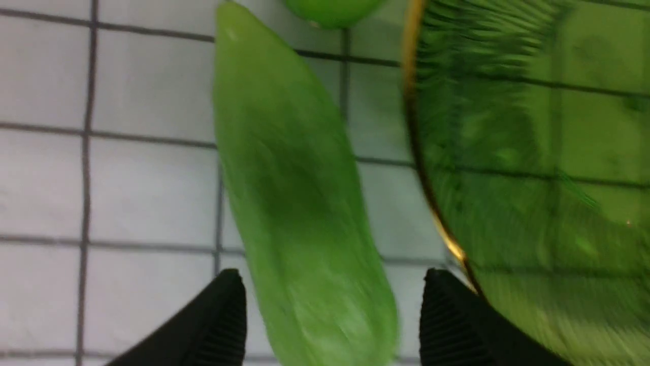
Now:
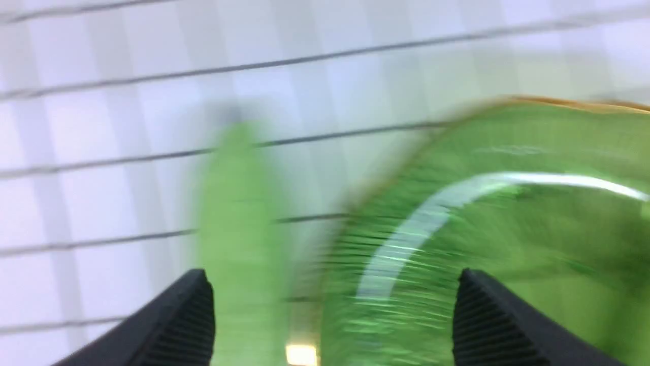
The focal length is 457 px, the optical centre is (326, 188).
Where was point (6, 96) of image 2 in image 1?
out of view
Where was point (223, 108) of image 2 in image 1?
out of view
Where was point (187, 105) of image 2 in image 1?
out of view
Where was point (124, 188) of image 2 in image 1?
out of view
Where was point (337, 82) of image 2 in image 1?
out of view
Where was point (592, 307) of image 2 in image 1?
out of view
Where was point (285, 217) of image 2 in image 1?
out of view
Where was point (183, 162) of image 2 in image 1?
out of view
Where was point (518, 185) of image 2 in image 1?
out of view
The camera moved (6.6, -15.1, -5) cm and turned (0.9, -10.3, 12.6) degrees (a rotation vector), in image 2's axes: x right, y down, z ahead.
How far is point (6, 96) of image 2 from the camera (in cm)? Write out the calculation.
Same point in image 1: out of view, so can't triangulate
Depth ≈ 22.8 cm
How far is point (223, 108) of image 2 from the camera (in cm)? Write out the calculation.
Same point in image 1: out of view, so can't triangulate
Depth ≈ 23.0 cm
